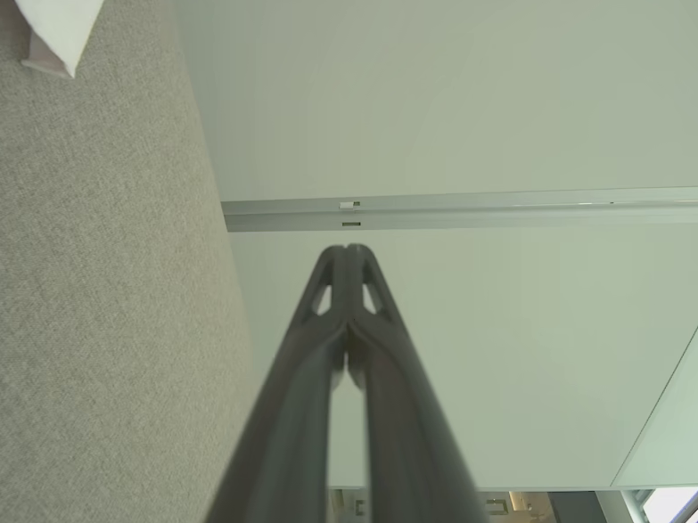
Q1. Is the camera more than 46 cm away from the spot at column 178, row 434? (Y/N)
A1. N

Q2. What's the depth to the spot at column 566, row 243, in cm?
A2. about 80.8 cm

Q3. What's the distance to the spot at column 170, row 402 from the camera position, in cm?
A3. about 31.1 cm

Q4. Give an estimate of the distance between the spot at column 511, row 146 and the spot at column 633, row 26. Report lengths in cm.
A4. about 22.8 cm

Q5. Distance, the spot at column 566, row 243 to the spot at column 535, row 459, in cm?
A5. about 65.4 cm

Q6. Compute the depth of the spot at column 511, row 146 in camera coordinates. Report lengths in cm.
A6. about 70.5 cm

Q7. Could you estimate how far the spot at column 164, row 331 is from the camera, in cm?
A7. about 30.2 cm

